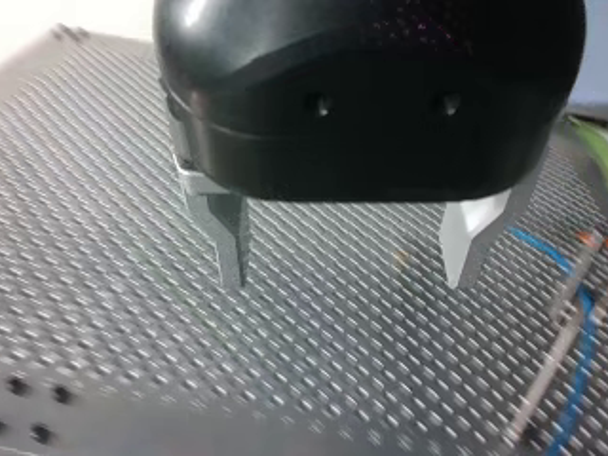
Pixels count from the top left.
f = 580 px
### Which of the spot at pixel (265, 318) and the spot at pixel (209, 401) is at the greater distance from the camera?
The spot at pixel (265, 318).

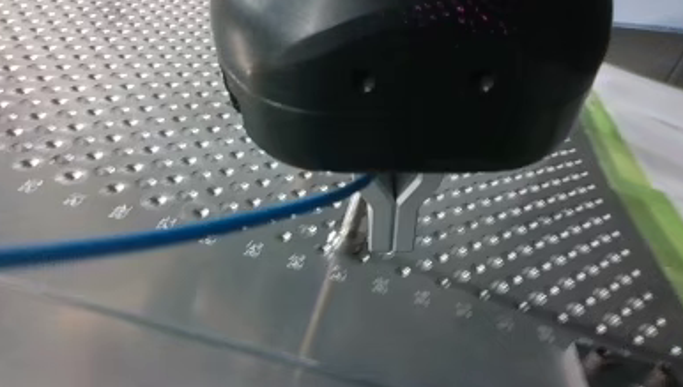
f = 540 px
### Which of the spot at pixel (283, 341) and the thin post at (349, 230) is at the greater distance from the camera?
The thin post at (349, 230).

